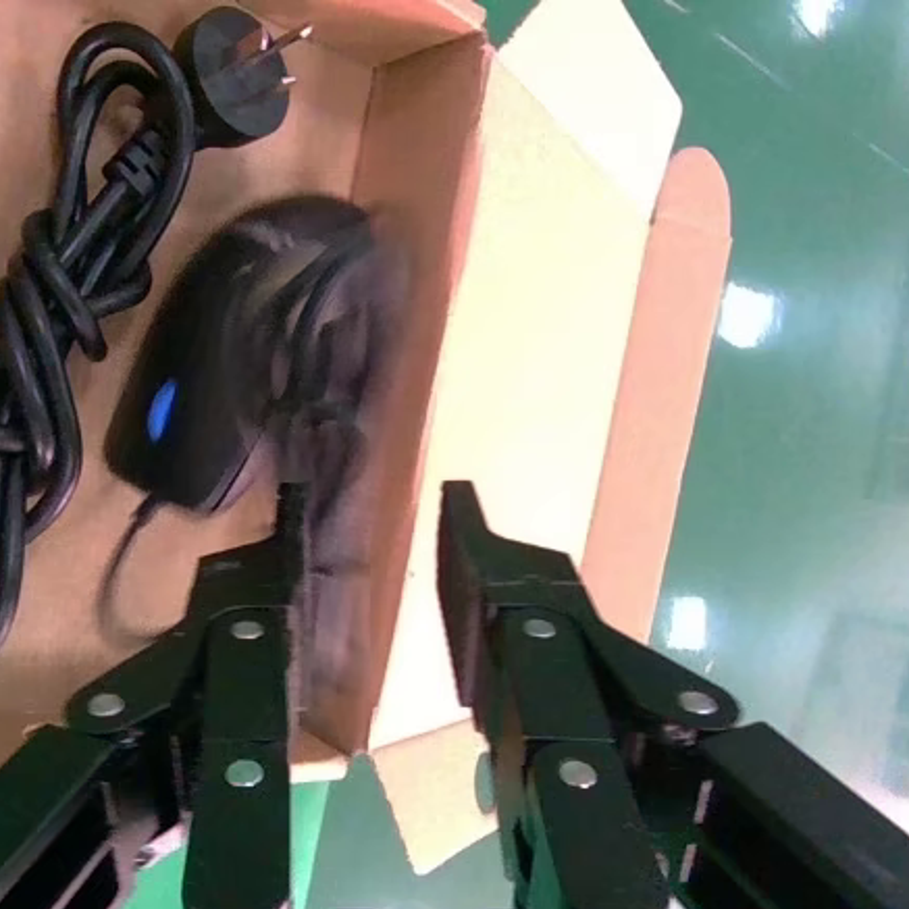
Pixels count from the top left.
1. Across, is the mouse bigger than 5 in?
No.
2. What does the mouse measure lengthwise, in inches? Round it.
Somewhere around 4 in.
